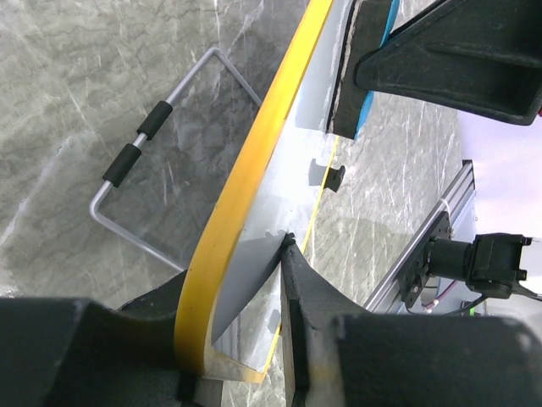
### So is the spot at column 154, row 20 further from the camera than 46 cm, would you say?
No

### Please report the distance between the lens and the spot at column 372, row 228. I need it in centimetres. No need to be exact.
43 cm

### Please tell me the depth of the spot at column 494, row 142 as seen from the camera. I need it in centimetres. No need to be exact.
67 cm

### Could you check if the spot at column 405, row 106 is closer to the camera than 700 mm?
Yes

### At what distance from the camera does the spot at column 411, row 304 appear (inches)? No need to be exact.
20 in

